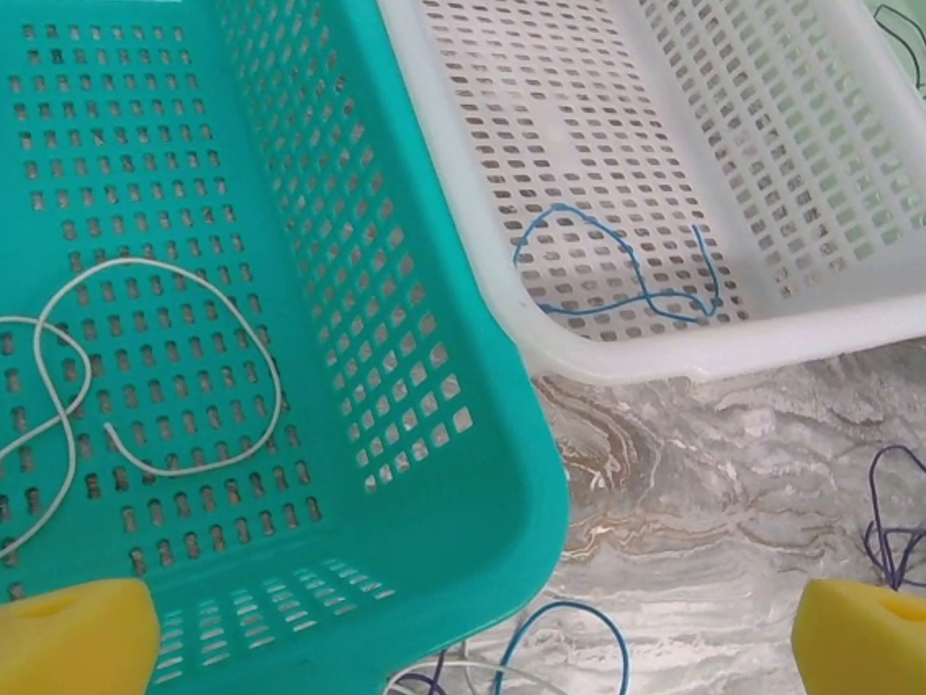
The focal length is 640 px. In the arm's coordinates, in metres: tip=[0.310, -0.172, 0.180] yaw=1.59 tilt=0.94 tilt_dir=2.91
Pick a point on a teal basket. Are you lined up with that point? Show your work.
Teal basket: pixel (221, 130)
Spot straight below the gripper: (388, 639)
Error right in the image ≈ -0.073 m
Error up in the image ≈ 0.221 m
Image right, in the arm's axes = (cos(yaw), sin(yaw)) = (cos(1.59), sin(1.59)) = (-0.019, 1.000)
Image up, in the arm's axes = (-sin(yaw), cos(yaw)) = (-1.000, -0.019)
Move = error right × image right + error up × image up = -0.073 × (-0.019, 1.000) + 0.221 × (-1.000, -0.019) = (-0.220, -0.077) m
Target = tip + move = (0.310, -0.172) + (-0.220, -0.077) = (0.090, -0.249) m
Distance to move = √((-0.220)² + (-0.077)²) = 0.233 m
Lined up (within 0.02 m)? 0.233 ≥ 0.02, so no
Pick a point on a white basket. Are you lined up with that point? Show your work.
White basket: pixel (745, 112)
Spot straight below the gripper: (388, 639)
Error right in the image ≈ 0.204 m
Error up in the image ≈ 0.289 m
Image right, in the arm's axes = (cos(yaw), sin(yaw)) = (cos(1.59), sin(1.59)) = (-0.019, 1.000)
Image up, in the arm's axes = (-sin(yaw), cos(yaw)) = (-1.000, -0.019)
Move = error right × image right + error up × image up = 0.204 × (-0.019, 1.000) + 0.289 × (-1.000, -0.019) = (-0.293, 0.199) m
Target = tip + move = (0.310, -0.172) + (-0.293, 0.199) = (0.017, 0.027) m
Distance to move = √((-0.293)² + 0.199²) = 0.354 m
Lined up (within 0.02 m)? 0.354 ≥ 0.02, so no
